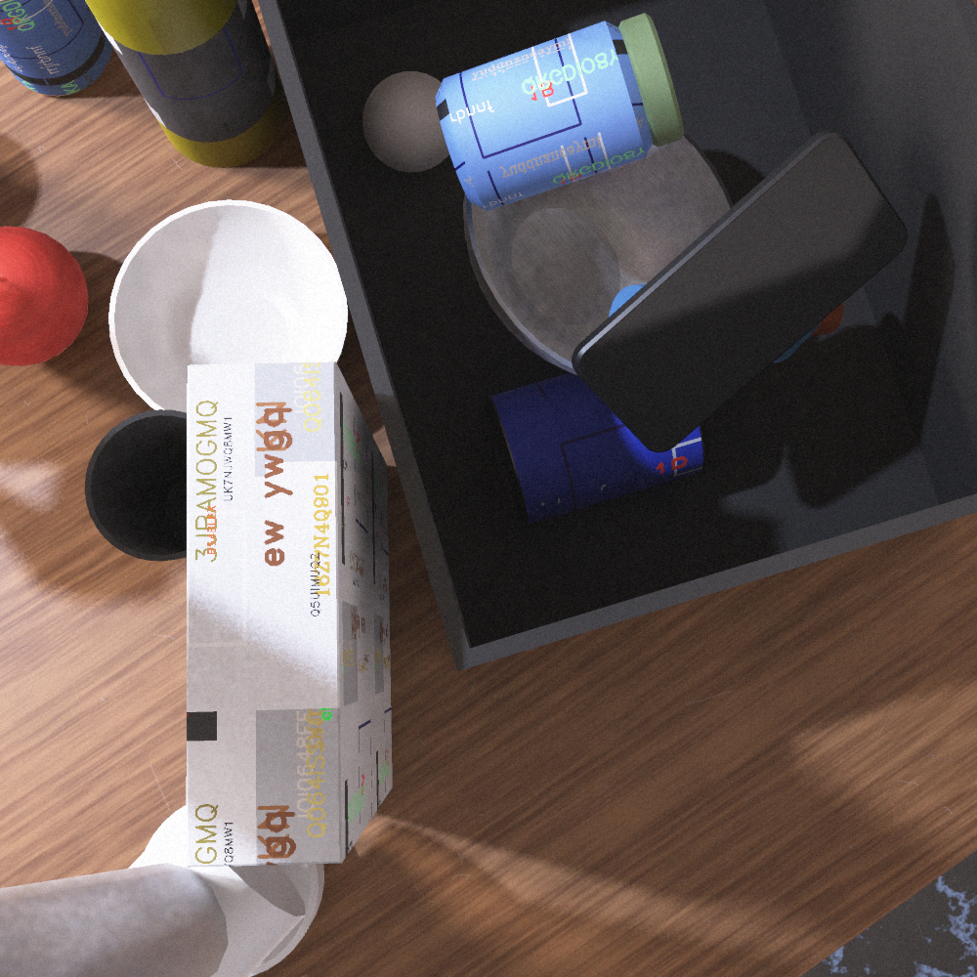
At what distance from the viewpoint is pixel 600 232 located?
738 mm

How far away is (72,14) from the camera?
72.7cm

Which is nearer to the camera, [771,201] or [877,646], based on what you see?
[771,201]

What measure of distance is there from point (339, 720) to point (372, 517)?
187 millimetres

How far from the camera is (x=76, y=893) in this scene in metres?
0.46

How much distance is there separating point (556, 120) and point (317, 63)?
267mm

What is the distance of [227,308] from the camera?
774mm

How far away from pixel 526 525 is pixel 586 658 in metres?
0.09

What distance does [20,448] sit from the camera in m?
0.77

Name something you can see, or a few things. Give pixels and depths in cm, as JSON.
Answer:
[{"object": "phone", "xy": [743, 293], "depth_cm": 60.5}, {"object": "box", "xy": [283, 616], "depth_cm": 48.3}]

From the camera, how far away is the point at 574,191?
734 millimetres

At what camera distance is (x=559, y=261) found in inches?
28.41

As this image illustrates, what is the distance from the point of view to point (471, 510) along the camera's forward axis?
0.76 meters

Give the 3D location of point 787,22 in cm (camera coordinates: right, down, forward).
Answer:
(17.7, -27.5, 77.3)

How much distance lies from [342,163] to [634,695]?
0.36 meters

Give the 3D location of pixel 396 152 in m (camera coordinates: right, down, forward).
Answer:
(-0.053, -0.191, 0.745)

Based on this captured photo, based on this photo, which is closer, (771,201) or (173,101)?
(771,201)

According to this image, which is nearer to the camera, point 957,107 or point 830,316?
point 957,107
